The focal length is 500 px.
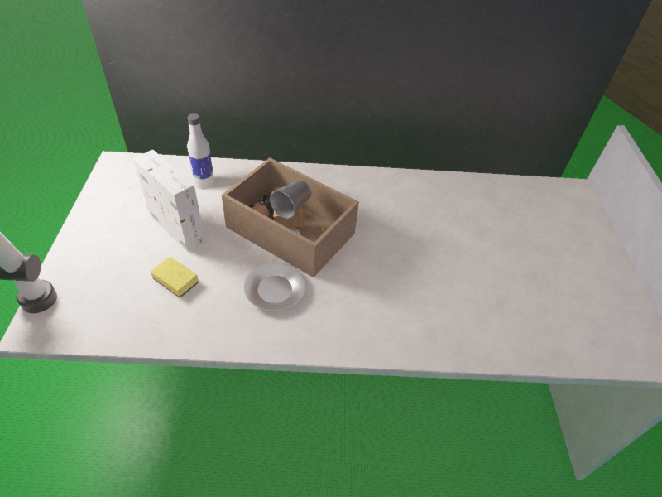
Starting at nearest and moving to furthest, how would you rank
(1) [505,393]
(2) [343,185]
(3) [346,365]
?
(3) [346,365] < (2) [343,185] < (1) [505,393]

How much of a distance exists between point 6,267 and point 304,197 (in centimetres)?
68.8

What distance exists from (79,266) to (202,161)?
42.6cm

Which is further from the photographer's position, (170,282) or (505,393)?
(505,393)

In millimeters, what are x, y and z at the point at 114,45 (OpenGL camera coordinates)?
(-659, 616, -1514)

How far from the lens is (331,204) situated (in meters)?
1.365

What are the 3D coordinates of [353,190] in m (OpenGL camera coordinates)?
(0.069, 0.176, -1.518)

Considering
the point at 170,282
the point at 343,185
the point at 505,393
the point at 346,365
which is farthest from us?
the point at 505,393

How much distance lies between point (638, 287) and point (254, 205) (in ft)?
3.466

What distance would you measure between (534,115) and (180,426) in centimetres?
156.9

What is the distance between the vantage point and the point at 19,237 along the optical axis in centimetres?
215.8

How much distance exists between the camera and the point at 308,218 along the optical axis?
142.3 centimetres

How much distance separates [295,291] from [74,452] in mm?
961

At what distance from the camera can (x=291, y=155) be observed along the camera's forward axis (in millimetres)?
1806

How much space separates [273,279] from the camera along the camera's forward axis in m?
1.266

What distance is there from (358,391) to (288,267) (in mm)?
701

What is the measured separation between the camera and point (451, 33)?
1465 mm

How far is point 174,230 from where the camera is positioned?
1.305m

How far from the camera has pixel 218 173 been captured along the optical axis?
1.536 metres

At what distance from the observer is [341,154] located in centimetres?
179.9

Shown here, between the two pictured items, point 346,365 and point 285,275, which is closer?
point 346,365

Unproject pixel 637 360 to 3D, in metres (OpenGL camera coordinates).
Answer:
(0.722, -0.264, -1.171)

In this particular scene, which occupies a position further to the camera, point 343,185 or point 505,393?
point 505,393
